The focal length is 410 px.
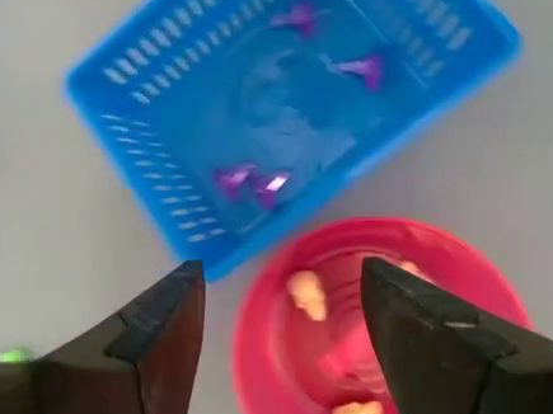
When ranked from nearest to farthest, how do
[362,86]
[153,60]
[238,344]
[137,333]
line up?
[137,333] < [238,344] < [153,60] < [362,86]

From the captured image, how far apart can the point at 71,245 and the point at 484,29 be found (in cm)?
22.6

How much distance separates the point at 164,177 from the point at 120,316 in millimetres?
131

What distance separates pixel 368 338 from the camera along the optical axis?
20.7 cm

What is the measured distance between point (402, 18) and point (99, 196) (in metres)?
0.182

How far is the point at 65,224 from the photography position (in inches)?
9.07

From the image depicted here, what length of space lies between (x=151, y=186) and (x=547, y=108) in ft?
0.619

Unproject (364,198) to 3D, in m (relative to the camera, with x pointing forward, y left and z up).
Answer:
(0.214, -0.044, 0.004)

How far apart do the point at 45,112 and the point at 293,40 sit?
150mm

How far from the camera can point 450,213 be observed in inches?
8.22

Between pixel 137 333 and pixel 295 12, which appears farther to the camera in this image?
pixel 295 12

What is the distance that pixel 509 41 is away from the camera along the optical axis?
155 millimetres

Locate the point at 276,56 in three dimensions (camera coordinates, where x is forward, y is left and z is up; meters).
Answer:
(0.220, 0.001, 0.080)

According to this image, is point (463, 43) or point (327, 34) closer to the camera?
point (463, 43)

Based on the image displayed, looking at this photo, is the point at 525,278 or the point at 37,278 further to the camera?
the point at 37,278

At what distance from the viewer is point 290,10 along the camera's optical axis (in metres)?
0.218

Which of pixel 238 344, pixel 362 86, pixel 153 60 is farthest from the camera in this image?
pixel 362 86

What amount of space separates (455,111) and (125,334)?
19.7cm

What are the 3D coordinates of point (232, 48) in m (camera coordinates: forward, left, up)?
(0.221, 0.024, 0.085)

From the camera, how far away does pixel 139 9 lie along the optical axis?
16.9 centimetres

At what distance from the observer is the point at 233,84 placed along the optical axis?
0.222 m

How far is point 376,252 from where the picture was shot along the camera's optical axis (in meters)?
0.204

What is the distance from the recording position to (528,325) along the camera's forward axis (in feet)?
0.545
